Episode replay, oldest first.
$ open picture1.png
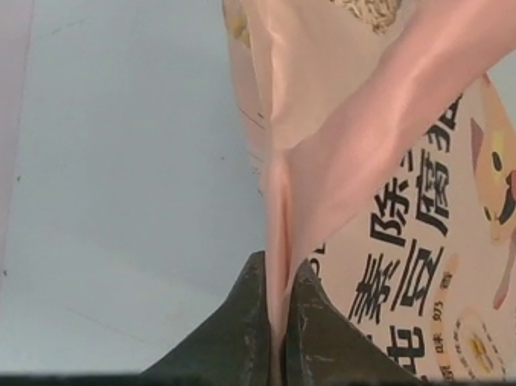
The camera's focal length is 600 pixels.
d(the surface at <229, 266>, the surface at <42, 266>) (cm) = 20.5
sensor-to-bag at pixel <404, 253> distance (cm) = 19.6
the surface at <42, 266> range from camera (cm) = 55.5
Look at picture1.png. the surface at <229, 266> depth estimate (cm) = 45.2
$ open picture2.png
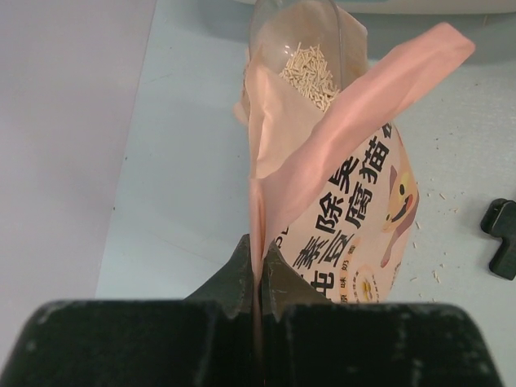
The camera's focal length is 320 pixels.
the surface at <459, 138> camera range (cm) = 32.3
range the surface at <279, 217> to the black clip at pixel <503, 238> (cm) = 30.4
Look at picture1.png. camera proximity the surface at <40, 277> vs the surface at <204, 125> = surface at <204, 125>
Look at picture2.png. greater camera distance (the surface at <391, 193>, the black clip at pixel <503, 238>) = black clip at pixel <503, 238>
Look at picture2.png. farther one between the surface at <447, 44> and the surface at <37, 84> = surface at <37, 84>
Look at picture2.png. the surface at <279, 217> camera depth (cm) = 10.3
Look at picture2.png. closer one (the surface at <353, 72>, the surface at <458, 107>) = surface at <353, 72>
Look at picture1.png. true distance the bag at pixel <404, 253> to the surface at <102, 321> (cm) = 38.1
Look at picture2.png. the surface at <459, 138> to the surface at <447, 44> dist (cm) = 28.2
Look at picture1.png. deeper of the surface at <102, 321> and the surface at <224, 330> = surface at <102, 321>
